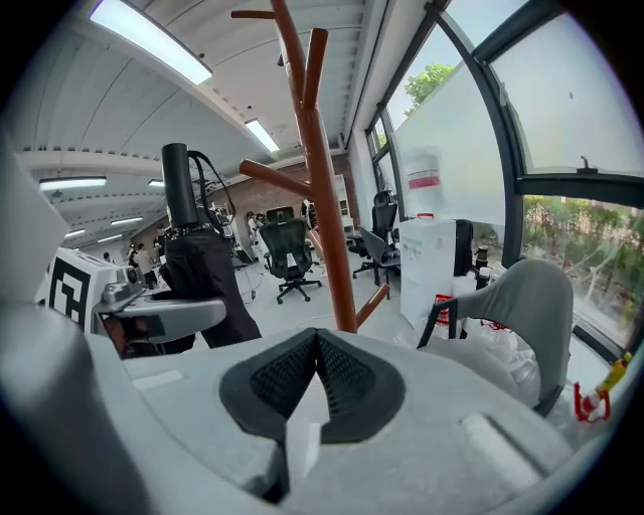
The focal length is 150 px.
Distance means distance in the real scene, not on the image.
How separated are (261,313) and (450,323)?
1.827 m

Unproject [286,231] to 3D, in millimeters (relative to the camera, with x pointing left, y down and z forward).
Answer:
(347, -242, 1612)

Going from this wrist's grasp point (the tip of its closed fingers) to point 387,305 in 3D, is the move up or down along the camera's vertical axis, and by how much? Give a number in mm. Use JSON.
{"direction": "down", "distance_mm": 470}

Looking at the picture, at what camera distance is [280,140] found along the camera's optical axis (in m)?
2.950

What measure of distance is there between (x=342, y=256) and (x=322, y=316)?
1.462 m

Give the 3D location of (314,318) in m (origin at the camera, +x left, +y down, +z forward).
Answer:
(0.041, 0.663, 1.502)

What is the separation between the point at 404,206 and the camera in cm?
205.7

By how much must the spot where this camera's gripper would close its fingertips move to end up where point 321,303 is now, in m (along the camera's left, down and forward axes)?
(-0.043, 0.527, 1.642)

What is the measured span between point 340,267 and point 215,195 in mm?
5597

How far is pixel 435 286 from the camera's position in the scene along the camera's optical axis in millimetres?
884

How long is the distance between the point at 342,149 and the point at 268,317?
13.425ft

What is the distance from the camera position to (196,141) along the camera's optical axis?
1.929m

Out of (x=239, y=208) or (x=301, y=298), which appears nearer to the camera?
(x=301, y=298)

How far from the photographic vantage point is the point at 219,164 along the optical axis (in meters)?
3.181

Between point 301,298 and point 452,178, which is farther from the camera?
point 301,298

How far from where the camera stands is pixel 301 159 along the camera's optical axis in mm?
3630

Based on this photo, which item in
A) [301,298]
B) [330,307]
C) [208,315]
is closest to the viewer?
[208,315]

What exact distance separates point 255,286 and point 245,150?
3.049 meters

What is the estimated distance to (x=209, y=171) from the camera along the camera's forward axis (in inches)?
132.13

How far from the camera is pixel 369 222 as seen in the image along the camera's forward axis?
322.1 cm

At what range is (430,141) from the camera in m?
1.153

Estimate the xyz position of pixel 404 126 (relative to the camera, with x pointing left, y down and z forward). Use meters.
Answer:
(-1.098, -1.646, 1.456)

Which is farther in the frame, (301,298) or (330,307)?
(301,298)

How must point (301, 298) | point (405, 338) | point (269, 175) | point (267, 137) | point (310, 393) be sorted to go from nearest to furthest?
point (269, 175) → point (310, 393) → point (405, 338) → point (301, 298) → point (267, 137)

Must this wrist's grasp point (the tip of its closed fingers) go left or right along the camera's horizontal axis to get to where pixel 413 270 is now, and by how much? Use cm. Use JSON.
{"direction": "right", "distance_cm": 68.4}

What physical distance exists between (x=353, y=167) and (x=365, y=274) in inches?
107.88

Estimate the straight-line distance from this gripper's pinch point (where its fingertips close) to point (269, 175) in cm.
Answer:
15.6
